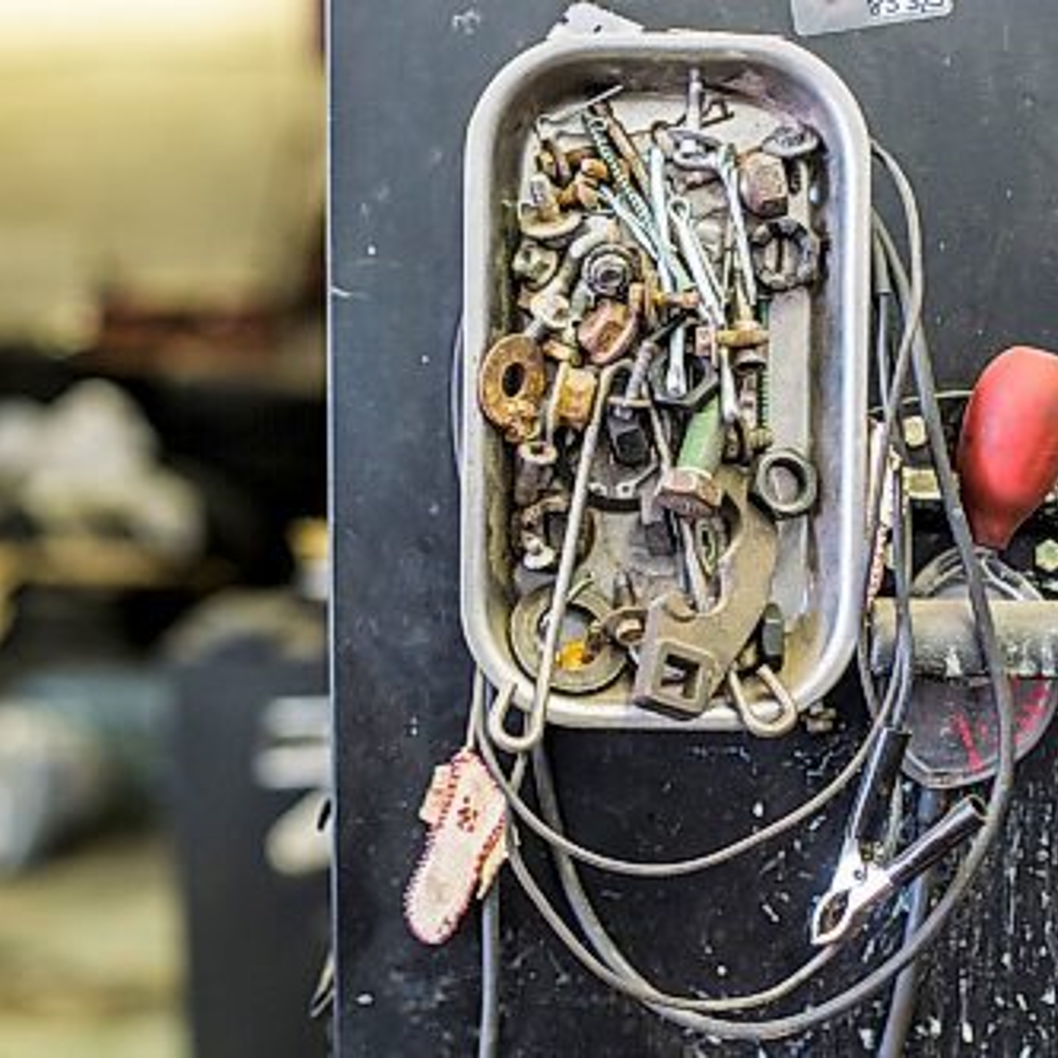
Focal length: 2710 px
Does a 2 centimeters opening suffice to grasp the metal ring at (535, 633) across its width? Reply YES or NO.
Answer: NO
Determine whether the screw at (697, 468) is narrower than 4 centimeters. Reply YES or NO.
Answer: YES
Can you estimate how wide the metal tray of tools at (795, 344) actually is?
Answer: My estimate is 13.9 centimeters.
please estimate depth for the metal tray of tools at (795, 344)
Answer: Looks like 95.1 centimeters.
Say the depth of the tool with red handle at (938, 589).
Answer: 97.3 centimeters or so.
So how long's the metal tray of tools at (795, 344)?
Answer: Looks like 24.1 centimeters.
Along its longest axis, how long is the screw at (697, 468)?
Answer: Looks like 4.0 centimeters.
